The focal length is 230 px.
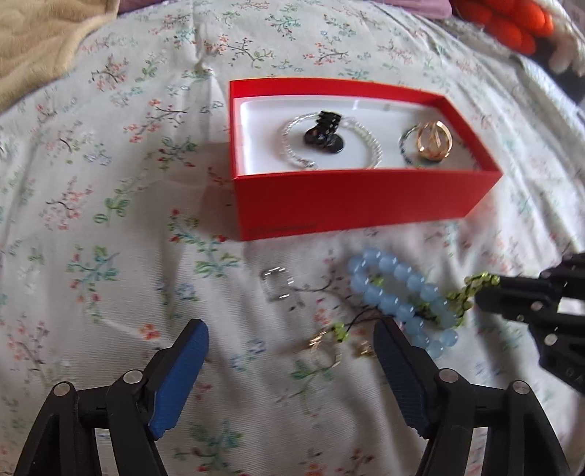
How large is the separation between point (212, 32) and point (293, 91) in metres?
0.197

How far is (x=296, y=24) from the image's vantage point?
26.5cm

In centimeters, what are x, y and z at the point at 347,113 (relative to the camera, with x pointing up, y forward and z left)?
(9.6, 17.5, -4.0)

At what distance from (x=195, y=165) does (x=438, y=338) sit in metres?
0.206

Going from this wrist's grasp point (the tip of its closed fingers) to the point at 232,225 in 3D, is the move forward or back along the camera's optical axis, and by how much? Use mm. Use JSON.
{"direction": "forward", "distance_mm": 36}

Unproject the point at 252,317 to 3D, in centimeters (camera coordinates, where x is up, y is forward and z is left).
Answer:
(-3.9, 14.3, 2.3)

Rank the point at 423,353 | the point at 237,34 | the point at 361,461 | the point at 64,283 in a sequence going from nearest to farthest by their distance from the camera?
1. the point at 423,353
2. the point at 361,461
3. the point at 64,283
4. the point at 237,34

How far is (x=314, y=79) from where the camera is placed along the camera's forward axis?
16.1 cm

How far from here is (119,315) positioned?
129mm

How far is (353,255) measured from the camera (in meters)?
0.164

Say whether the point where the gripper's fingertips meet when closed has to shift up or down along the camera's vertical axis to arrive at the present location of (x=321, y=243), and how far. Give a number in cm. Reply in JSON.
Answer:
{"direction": "up", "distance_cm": 3.6}

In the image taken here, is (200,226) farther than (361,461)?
Yes

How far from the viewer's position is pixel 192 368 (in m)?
0.093

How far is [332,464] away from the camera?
107 millimetres

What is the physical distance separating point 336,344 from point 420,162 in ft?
0.429

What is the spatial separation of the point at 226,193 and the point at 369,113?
122 millimetres

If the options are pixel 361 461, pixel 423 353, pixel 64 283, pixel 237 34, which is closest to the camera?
pixel 423 353

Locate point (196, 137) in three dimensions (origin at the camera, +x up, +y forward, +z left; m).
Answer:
(0.087, 0.192, 0.078)

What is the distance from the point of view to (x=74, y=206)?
0.154 m

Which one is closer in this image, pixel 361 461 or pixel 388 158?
pixel 361 461

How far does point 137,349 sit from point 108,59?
349 millimetres

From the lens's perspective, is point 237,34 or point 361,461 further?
point 237,34

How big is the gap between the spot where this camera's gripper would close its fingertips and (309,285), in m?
0.028

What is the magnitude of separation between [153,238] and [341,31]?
356mm

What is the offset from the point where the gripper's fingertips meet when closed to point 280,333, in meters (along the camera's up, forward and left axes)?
(-0.013, 0.011, 0.006)

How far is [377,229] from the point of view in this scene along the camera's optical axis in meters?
0.174

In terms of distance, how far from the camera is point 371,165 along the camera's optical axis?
15.6 cm
